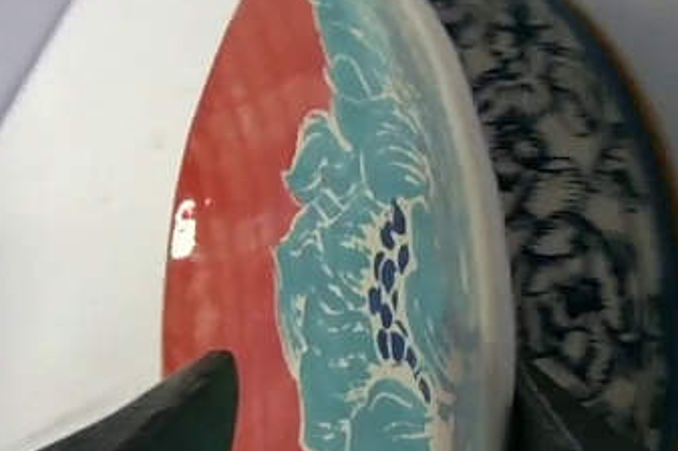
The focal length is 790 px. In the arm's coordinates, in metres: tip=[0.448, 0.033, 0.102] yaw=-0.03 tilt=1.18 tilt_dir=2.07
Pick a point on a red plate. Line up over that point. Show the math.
Red plate: at (226, 238)
Spot straight below the gripper: (415, 370)
Offset right in the image ≈ -0.104 m
Offset up in the image ≈ 0.034 m
Image right, in the arm's axes = (cos(yaw), sin(yaw)) = (cos(-0.03), sin(-0.03)) = (1.000, -0.030)
Image up, in the arm's axes = (-sin(yaw), cos(yaw)) = (0.030, 1.000)
Move = offset right × image right + offset up × image up = -0.104 × (1.000, -0.030) + 0.034 × (0.030, 1.000) = (-0.103, 0.037) m
Goal = tip + move = (0.448, 0.033) + (-0.103, 0.037) = (0.345, 0.070) m
Distance to move = √((-0.103)² + 0.037²) = 0.109 m
Lined up before the move (within 0.02 m)? 0.109 ≥ 0.02, so no
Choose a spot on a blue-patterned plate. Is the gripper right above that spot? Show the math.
Blue-patterned plate: at (598, 198)
Spot straight below the gripper: (415, 370)
Offset right in the image ≈ 0.024 m
Offset up in the image ≈ 0.034 m
Image right, in the arm's axes = (cos(yaw), sin(yaw)) = (cos(-0.03), sin(-0.03)) = (1.000, -0.030)
Image up, in the arm's axes = (-sin(yaw), cos(yaw)) = (0.030, 1.000)
Move = offset right × image right + offset up × image up = 0.024 × (1.000, -0.030) + 0.034 × (0.030, 1.000) = (0.025, 0.033) m
Goal = tip + move = (0.448, 0.033) + (0.025, 0.033) = (0.473, 0.066) m
Distance to move = √(0.025² + 0.033²) = 0.041 m
Lined up (within 0.02 m)? 0.041 ≥ 0.02, so no
